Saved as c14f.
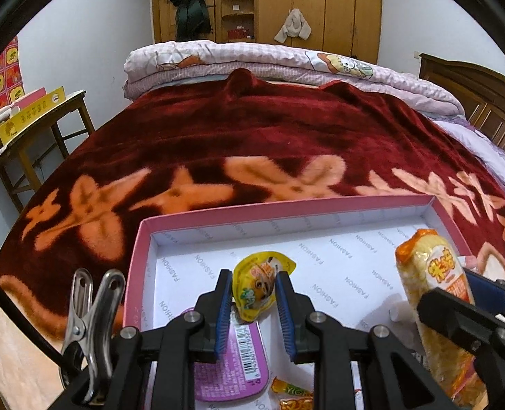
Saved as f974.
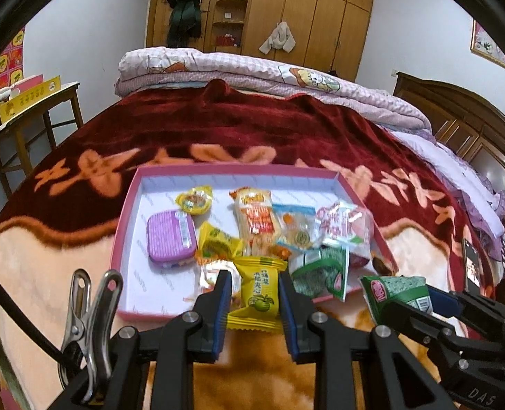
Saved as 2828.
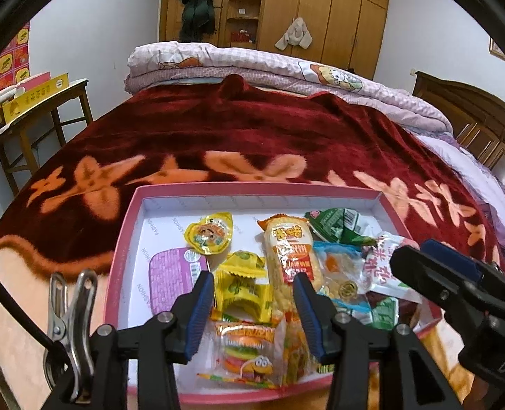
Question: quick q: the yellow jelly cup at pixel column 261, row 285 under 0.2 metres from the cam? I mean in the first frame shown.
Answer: yes

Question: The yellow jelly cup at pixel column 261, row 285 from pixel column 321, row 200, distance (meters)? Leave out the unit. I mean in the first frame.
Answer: 0.081

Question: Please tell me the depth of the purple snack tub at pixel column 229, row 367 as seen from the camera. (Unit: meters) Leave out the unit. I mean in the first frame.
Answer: 0.084

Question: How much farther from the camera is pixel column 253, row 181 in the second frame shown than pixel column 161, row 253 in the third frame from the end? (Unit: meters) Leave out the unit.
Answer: 0.130

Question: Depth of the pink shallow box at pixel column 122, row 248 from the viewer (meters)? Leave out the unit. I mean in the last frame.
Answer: 0.141

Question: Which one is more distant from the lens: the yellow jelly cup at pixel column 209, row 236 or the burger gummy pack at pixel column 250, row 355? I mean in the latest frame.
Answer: yellow jelly cup

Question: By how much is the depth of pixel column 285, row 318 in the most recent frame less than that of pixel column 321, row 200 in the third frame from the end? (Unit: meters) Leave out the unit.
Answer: 0.045

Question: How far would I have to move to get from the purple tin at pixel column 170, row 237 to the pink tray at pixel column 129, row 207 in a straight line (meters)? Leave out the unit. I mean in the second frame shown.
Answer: 0.063

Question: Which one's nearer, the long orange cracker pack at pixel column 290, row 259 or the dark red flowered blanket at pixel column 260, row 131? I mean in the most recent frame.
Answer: long orange cracker pack

